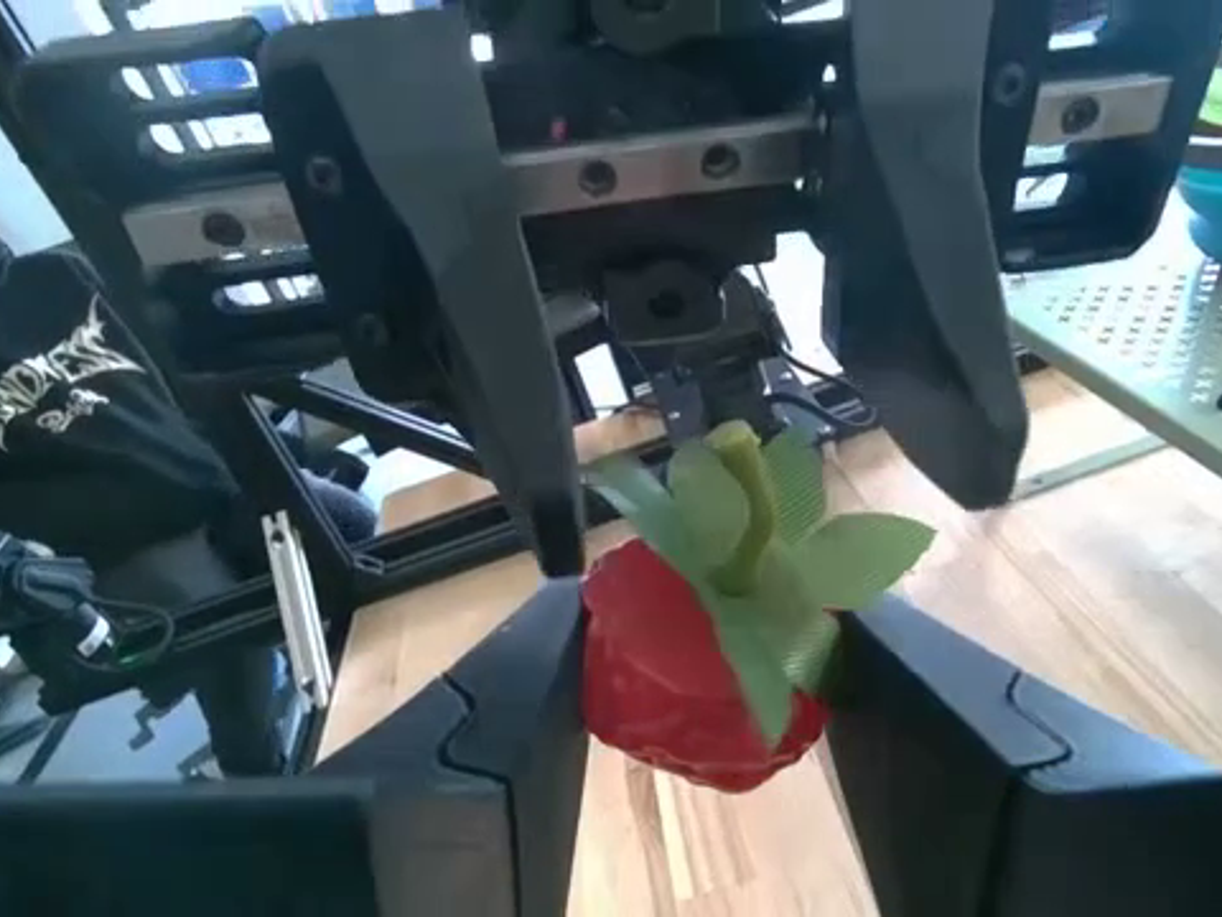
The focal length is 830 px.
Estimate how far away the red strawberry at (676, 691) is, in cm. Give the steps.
Physical span ≈ 2.7 cm
Opposite edges: (585, 607), (767, 775)
Apparent span = √((767 − 585)² + (775 − 607)²) = 248 px
Distance from the camera = focal length × physical span / apparent span = 830 × 2.7 / 248 = 9.0 cm
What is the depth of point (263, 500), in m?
0.628
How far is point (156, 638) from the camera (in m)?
0.713
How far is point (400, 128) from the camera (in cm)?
10.2
